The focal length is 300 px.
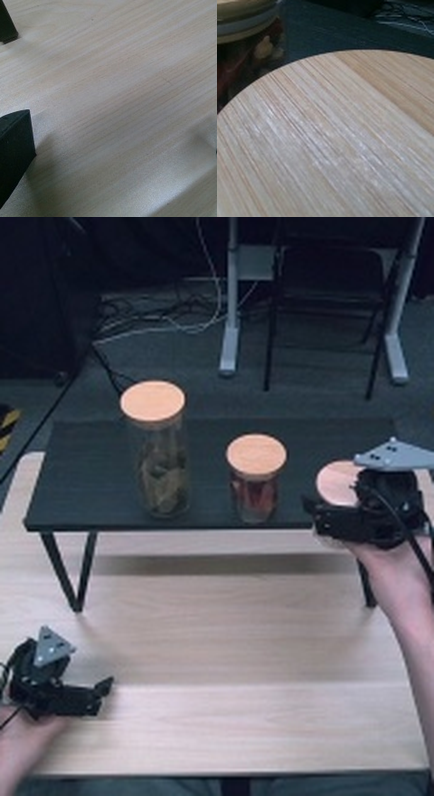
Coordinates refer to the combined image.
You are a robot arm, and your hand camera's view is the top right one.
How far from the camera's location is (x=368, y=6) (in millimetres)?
2047

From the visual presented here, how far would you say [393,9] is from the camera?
223.4 centimetres

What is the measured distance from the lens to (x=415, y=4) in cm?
222.1

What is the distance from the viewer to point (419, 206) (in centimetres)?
6.1

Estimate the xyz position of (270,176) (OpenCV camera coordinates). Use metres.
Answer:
(-0.012, 0.015, 0.067)

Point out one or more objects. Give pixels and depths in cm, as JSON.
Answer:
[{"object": "bamboo lid", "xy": [389, 170], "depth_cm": 6.7}]

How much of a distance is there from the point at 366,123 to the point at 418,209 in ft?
0.08

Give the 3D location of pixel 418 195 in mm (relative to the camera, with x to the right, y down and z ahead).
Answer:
(19, 18, 62)

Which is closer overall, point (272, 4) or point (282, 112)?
point (282, 112)

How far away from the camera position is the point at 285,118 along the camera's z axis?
0.08 meters

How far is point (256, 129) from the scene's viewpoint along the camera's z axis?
7.7cm

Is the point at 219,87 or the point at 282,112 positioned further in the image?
the point at 219,87

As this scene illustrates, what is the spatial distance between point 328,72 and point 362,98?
1.5 cm

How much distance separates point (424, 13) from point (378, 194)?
2367mm

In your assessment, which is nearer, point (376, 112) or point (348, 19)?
point (376, 112)

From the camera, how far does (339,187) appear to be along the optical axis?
6.5 cm

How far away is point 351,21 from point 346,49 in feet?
0.16

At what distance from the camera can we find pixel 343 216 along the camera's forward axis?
2.36 inches
